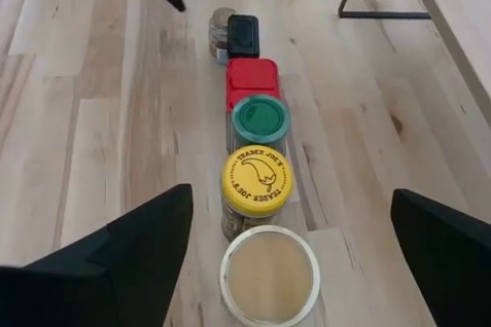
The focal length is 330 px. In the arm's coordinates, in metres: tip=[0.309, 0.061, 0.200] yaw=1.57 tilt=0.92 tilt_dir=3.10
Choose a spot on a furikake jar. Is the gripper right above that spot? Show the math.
Furikake jar: at (271, 278)
Where the gripper would land: (271, 267)
Error right in the picture: about 0.000 m
Error up in the picture: about -0.006 m
Picture right, in the arm's axes = (cos(yaw), sin(yaw)) = (cos(1.57), sin(1.57)) = (0.001, 1.000)
Picture up, in the arm's axes = (-sin(yaw), cos(yaw)) = (-1.000, 0.001)
Move = error right * picture right + error up * picture up = 0.000 * (0.001, 1.000) + (-0.006) * (-1.000, 0.001) = (0.006, 0.000) m
New position = tip + move = (0.309, 0.061) + (0.006, 0.000) = (0.315, 0.061) m
Distance to move = sqrt(0.006^2 + 0.000^2) = 0.006 m
Lined up (within 0.02 m)? 0.006 < 0.02, so yes
